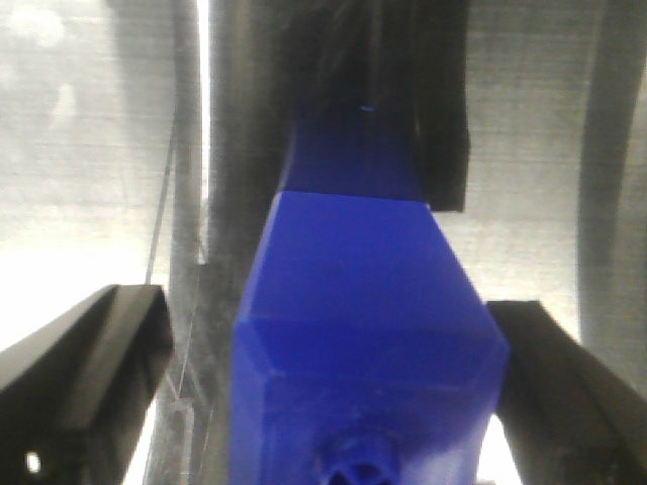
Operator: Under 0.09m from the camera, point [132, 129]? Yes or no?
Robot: No.
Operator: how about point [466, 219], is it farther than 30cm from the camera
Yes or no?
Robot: No.
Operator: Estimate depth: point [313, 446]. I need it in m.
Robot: Roughly 0.081m.
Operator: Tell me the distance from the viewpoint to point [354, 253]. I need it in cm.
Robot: Roughly 10.7cm.
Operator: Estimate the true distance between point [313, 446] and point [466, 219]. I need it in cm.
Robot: Roughly 8.4cm.
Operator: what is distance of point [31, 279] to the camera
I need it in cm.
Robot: Roughly 15.7cm.
